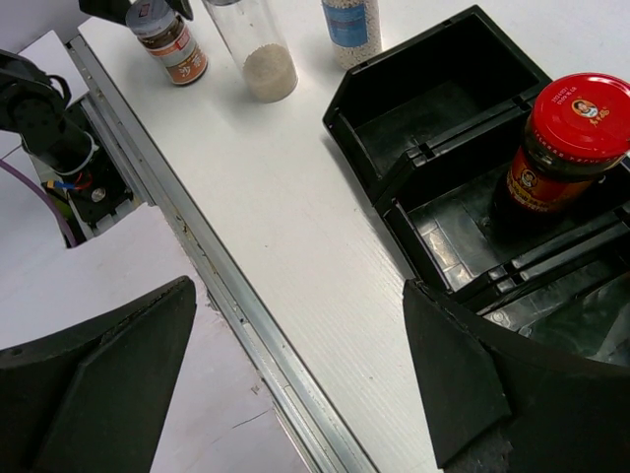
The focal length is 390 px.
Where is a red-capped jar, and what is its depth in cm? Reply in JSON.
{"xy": [576, 137], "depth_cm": 23.8}
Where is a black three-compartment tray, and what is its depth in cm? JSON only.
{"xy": [425, 120], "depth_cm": 42.6}
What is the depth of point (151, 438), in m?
0.110
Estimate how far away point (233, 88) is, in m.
0.509
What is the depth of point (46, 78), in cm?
42.3
